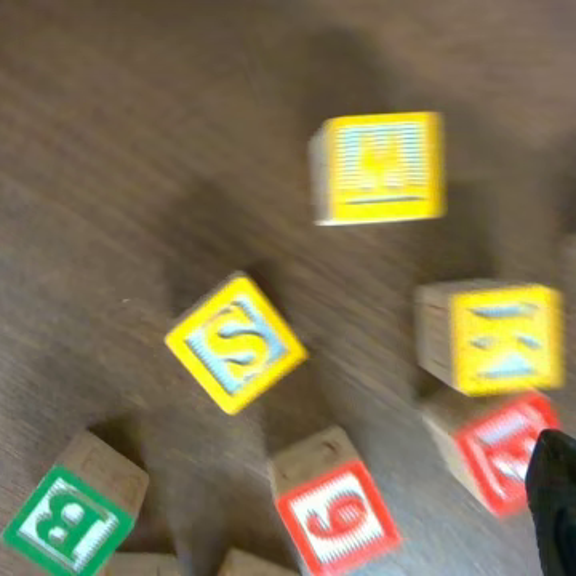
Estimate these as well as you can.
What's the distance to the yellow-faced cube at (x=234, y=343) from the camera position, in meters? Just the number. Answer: 0.151
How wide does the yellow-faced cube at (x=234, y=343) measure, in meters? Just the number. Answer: 0.030
